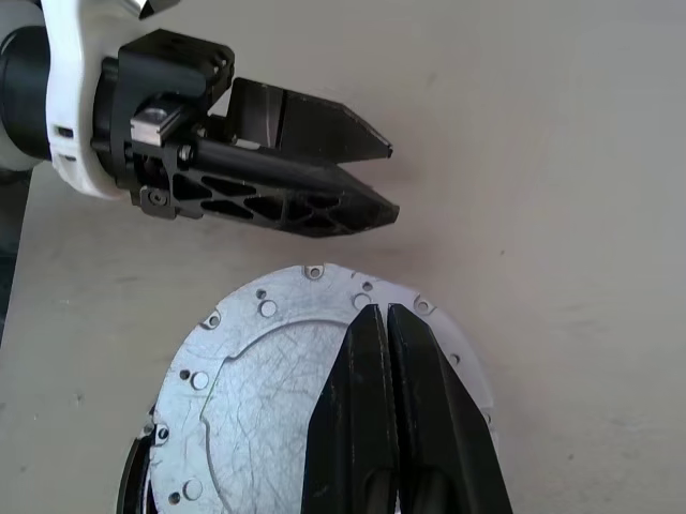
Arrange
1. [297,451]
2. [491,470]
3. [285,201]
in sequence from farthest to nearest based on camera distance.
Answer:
1. [285,201]
2. [297,451]
3. [491,470]

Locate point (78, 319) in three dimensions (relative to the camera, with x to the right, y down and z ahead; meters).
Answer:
(-0.130, 0.032, 0.210)

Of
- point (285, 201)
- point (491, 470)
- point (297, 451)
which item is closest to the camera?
point (491, 470)

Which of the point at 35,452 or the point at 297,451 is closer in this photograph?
the point at 297,451

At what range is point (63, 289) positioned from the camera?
22.1 cm

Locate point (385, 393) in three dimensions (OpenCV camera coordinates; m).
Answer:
(0.008, 0.022, 0.067)

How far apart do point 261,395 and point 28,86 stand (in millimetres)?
122

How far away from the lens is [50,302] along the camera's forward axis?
0.218m

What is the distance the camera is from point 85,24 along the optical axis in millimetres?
123

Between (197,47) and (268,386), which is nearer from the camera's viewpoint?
(268,386)

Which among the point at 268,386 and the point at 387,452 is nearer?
the point at 387,452

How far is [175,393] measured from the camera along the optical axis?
0.101 m

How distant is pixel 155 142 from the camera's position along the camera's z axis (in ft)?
0.404

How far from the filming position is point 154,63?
0.123m

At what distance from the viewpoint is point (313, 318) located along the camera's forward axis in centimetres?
10.9

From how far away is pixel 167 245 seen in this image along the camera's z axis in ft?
0.742

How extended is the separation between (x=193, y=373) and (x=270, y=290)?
2.8 centimetres

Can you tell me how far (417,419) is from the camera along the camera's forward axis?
0.213ft

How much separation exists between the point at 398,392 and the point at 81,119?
0.122 meters

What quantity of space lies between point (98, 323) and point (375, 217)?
0.504ft

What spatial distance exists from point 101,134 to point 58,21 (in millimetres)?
32

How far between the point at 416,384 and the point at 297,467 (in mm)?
40

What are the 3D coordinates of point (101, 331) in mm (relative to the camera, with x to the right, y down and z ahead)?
(-116, 36, 204)
